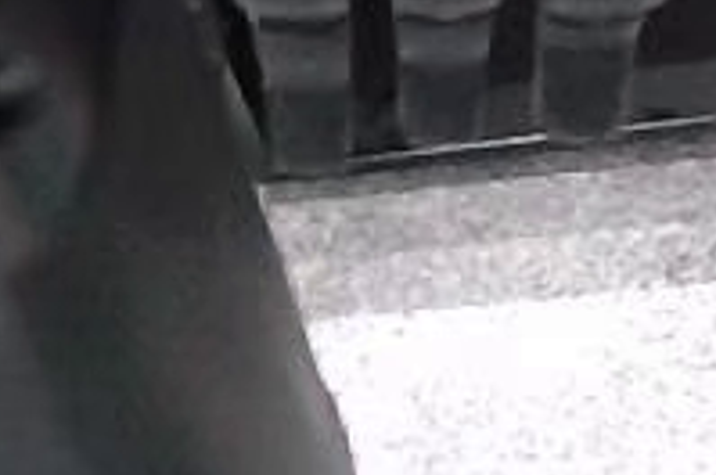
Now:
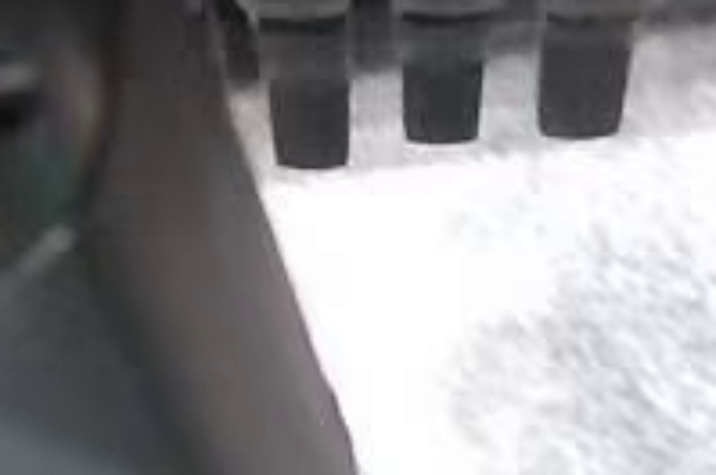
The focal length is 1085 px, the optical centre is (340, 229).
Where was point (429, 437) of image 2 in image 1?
out of view
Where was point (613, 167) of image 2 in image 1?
out of view
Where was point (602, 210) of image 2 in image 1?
out of view
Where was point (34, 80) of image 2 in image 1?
on the gripper
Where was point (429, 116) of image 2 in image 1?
on the gripper
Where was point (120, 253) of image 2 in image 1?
on the gripper
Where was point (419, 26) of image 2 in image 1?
on the gripper
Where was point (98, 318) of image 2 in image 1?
on the gripper
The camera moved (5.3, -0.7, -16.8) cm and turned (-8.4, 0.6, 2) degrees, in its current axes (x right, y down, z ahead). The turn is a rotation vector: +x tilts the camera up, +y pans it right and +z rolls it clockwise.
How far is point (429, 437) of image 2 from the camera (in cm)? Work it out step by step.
In image 1: out of view, so can't triangulate
Depth ≈ 62.9 cm
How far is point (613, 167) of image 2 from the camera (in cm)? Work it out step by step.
In image 1: out of view, so can't triangulate
Depth ≈ 66.2 cm
